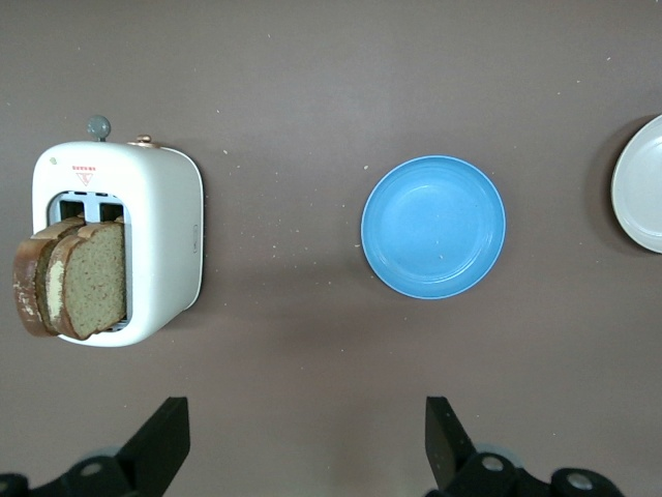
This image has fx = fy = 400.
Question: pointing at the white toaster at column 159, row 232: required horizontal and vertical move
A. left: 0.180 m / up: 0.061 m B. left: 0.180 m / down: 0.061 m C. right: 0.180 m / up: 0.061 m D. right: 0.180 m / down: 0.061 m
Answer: A. left: 0.180 m / up: 0.061 m

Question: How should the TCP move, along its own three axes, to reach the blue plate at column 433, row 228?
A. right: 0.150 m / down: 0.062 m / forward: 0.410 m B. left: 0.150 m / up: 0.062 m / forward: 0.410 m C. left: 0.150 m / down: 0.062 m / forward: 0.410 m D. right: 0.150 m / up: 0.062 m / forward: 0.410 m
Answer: D. right: 0.150 m / up: 0.062 m / forward: 0.410 m

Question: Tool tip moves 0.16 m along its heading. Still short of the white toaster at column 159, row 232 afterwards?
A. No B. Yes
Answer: B. Yes

